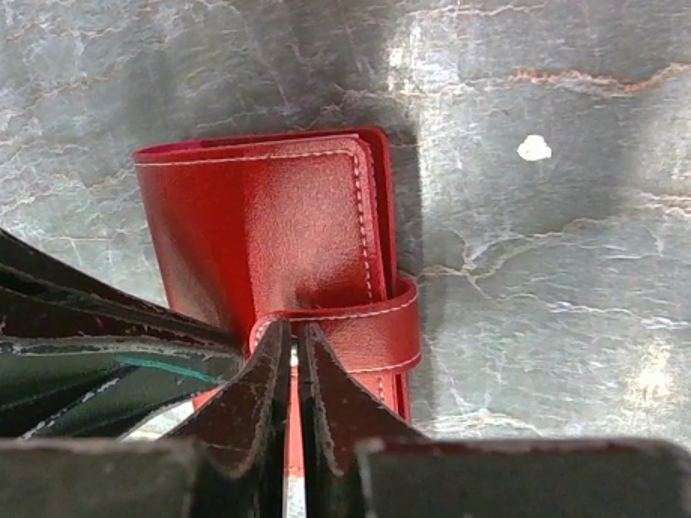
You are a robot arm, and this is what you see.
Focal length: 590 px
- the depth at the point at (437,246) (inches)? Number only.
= 6.3
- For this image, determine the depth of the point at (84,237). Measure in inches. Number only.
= 8.3
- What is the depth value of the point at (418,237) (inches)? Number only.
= 6.4
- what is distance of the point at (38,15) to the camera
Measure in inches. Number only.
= 7.3
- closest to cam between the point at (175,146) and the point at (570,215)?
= point at (570,215)
